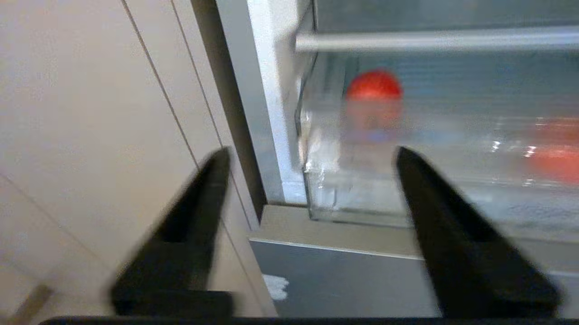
<question>If I drew a straight line from the point at [409, 245] to the point at [291, 154], how long would it be in cm? Return JSON.</question>
<answer>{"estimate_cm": 18.0}</answer>
<question>What depth would a depth sensor at the camera report for the point at [291, 154] in cm? Return JSON.</question>
<answer>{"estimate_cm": 35.0}</answer>
<question>What's the camera depth reading for the point at [544, 258] in cm? Return JSON.</question>
<answer>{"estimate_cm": 32.9}</answer>
<question>Where along the depth axis is the point at [263, 65], counting from the camera in cm? Return JSON.</question>
<answer>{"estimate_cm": 27.6}</answer>
